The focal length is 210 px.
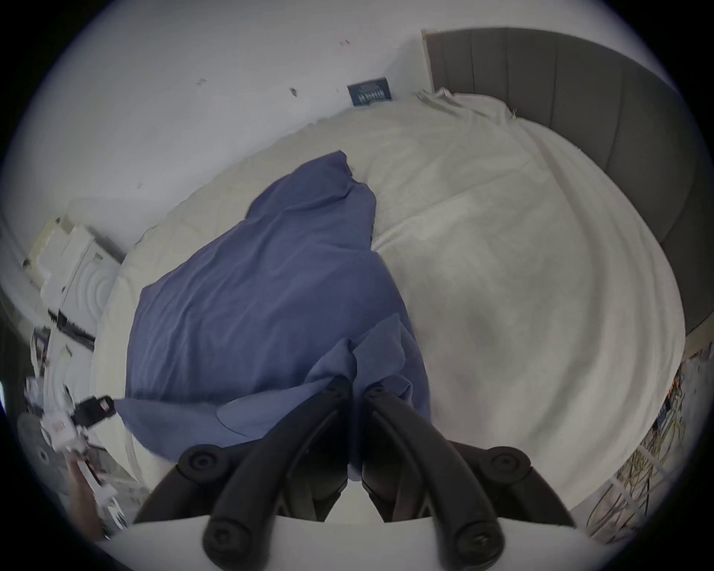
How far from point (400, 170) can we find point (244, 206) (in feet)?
1.115

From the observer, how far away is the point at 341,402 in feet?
0.264

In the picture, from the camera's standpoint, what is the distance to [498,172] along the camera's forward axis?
24.5cm

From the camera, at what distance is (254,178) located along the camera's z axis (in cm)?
48.7

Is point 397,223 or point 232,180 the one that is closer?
point 397,223

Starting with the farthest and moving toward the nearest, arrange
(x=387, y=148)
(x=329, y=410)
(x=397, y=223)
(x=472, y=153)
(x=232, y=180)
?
(x=232, y=180) → (x=387, y=148) → (x=472, y=153) → (x=397, y=223) → (x=329, y=410)

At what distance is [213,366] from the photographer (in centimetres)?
22.0

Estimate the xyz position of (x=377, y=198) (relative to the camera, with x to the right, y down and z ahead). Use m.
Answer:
(0.029, -0.125, 0.285)

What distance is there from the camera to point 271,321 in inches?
8.65

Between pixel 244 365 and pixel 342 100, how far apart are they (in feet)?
3.361

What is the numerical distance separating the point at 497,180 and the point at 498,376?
10.40 inches

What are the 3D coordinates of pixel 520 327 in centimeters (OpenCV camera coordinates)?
(15.2, 3.9, 15.7)

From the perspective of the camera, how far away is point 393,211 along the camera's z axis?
0.868 feet

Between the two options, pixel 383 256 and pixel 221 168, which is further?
pixel 221 168

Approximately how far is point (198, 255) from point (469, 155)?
0.546 m

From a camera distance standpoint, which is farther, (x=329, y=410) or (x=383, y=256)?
(x=383, y=256)

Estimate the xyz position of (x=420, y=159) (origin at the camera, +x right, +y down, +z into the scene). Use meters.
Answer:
(0.107, -0.215, 0.309)

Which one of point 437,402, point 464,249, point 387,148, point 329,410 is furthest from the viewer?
point 387,148

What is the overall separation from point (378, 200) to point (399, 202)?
3.1 cm

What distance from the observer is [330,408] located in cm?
7.6

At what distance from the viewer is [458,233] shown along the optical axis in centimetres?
22.2

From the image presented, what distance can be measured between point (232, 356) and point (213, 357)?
0.135 feet

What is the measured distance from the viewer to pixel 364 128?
460 mm
